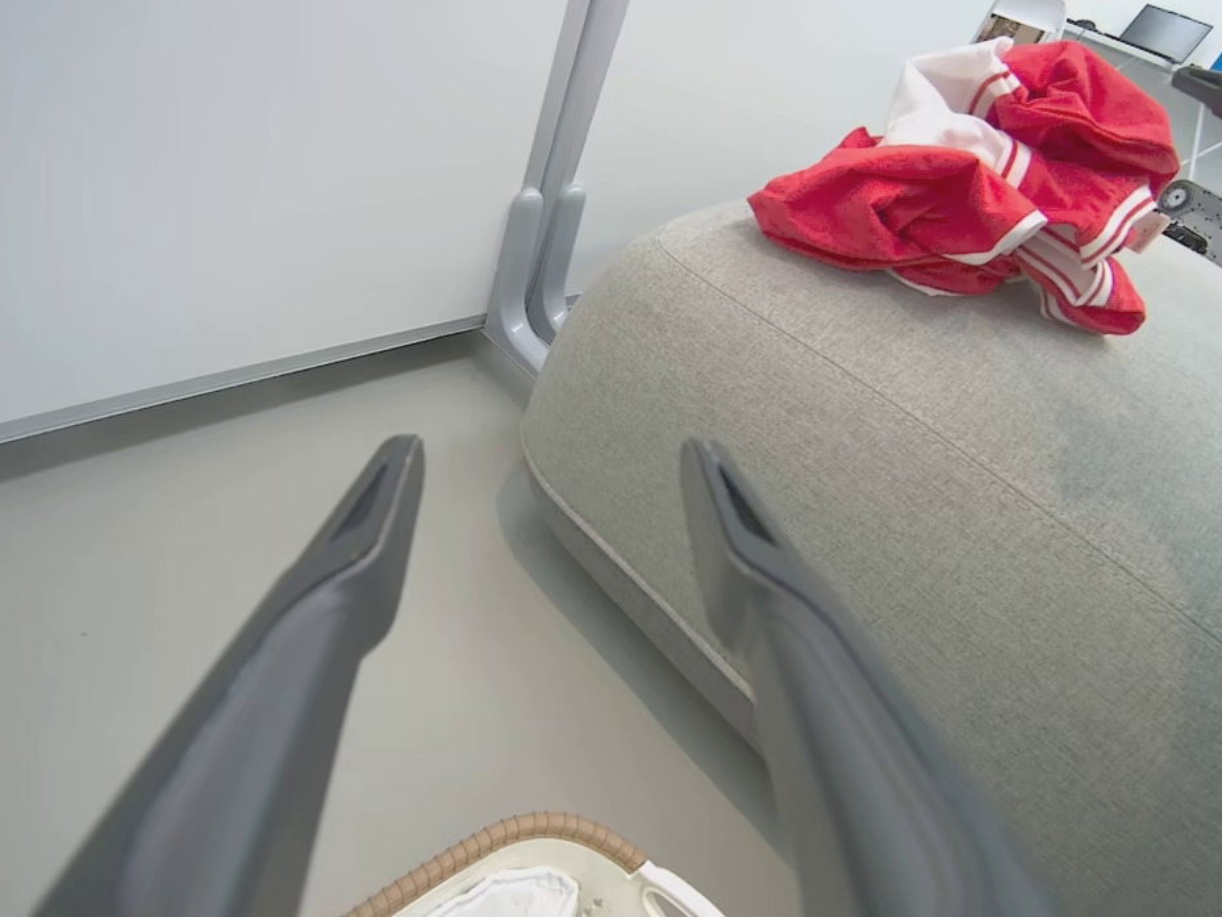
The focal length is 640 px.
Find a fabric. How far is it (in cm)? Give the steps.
Position in the image: (1008, 178)
Edges: (939, 294), (997, 40)
Apparent size = sqrt((997 - 939)**2 + (294 - 40)**2) = 261 px
Real size ~ 15.4 cm
Depth = focal length * real size / apparent size = 640 * 15.4 / 261 = 37.8 cm
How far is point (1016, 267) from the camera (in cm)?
40.2
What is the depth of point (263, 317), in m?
0.589
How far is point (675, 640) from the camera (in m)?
0.490
